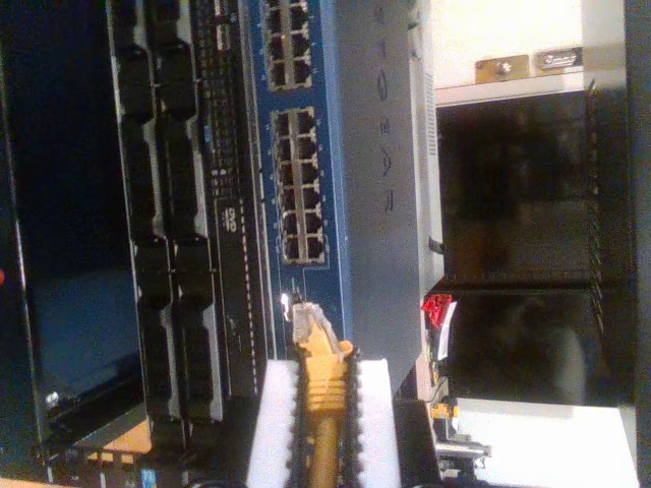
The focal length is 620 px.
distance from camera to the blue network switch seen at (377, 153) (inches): 17.2
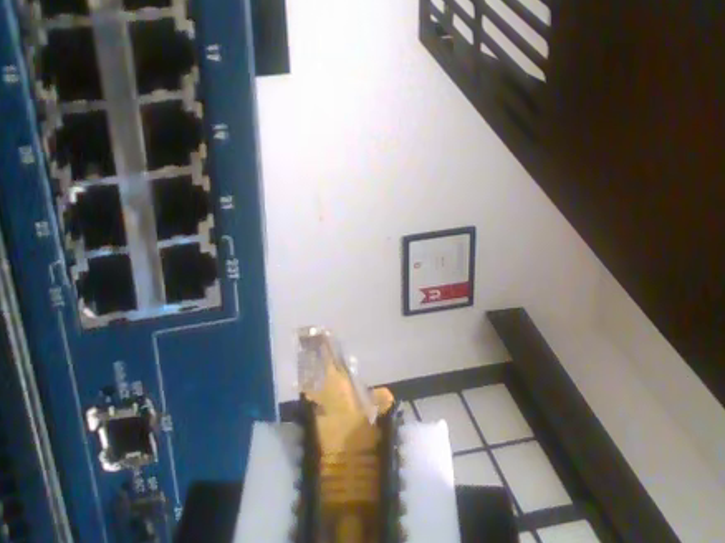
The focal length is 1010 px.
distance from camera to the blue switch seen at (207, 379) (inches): 7.8
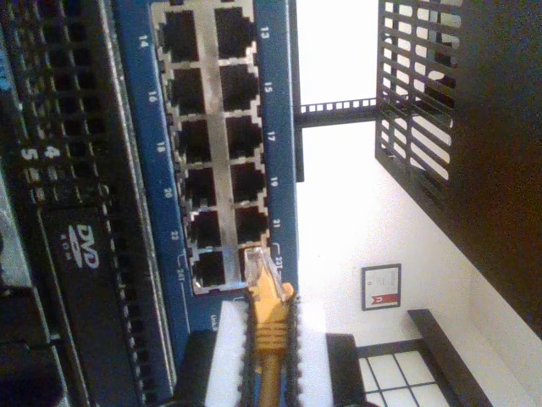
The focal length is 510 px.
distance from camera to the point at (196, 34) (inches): 5.3
